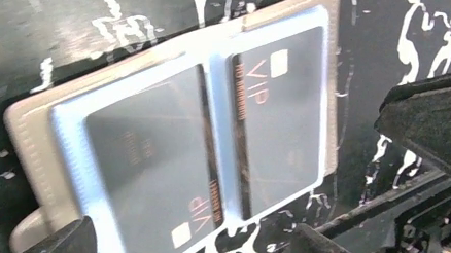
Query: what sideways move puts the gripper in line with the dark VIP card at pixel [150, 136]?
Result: left by 15 mm
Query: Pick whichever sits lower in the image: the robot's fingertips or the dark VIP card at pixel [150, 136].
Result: the robot's fingertips
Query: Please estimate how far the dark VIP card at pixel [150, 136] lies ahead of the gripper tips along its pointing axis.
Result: 41 mm
